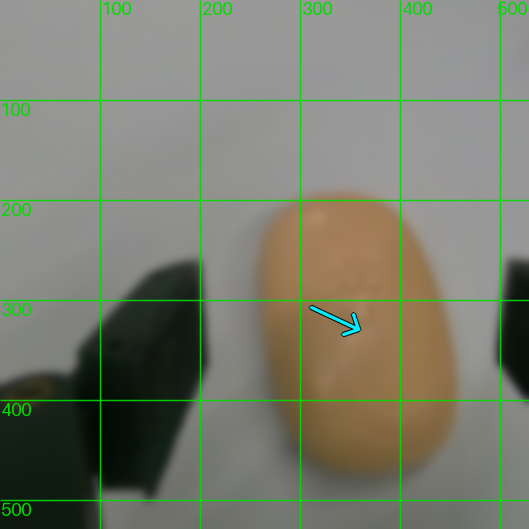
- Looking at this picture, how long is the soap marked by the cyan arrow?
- 89 mm
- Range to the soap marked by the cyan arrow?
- 139 mm
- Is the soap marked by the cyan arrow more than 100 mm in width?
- no
